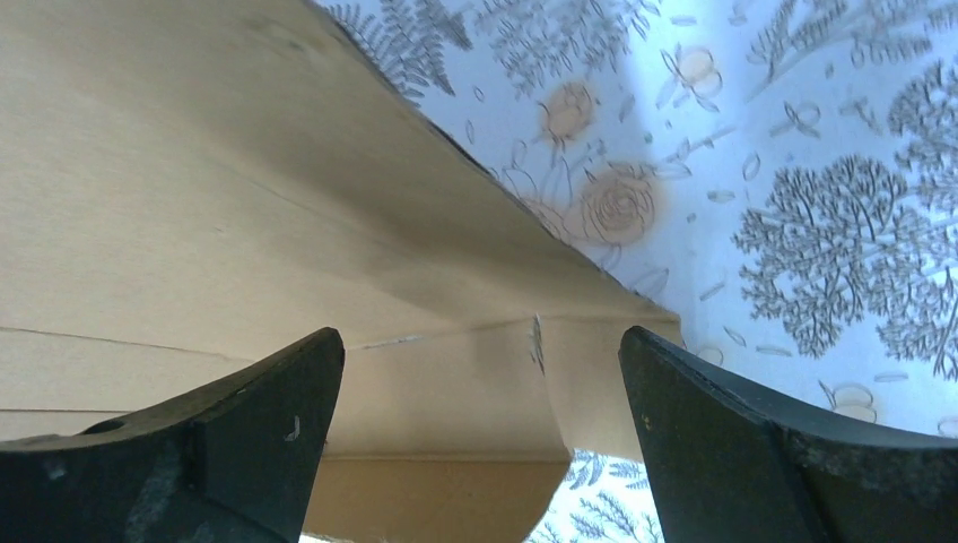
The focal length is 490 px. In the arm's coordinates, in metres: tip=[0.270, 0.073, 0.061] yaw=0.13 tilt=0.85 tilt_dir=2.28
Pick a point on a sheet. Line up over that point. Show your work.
Sheet: pixel (716, 136)
Spot straight below the gripper: (545, 304)
Offset right in the picture ≈ 0.054 m
Offset up in the picture ≈ 0.060 m
Picture right, in the arm's axes = (cos(yaw), sin(yaw)) = (cos(0.13), sin(0.13)) = (0.992, 0.130)
Picture up, in the arm's axes = (-sin(yaw), cos(yaw)) = (-0.130, 0.992)
Move = offset right * picture right + offset up * picture up = 0.054 * (0.992, 0.130) + 0.060 * (-0.130, 0.992) = (0.046, 0.067) m
New position = tip + move = (0.270, 0.073) + (0.046, 0.067) = (0.316, 0.140) m
Distance to move = sqrt(0.046^2 + 0.067^2) = 0.081 m
Lined up already (within 0.02 m)? 0.081 >= 0.02, so no
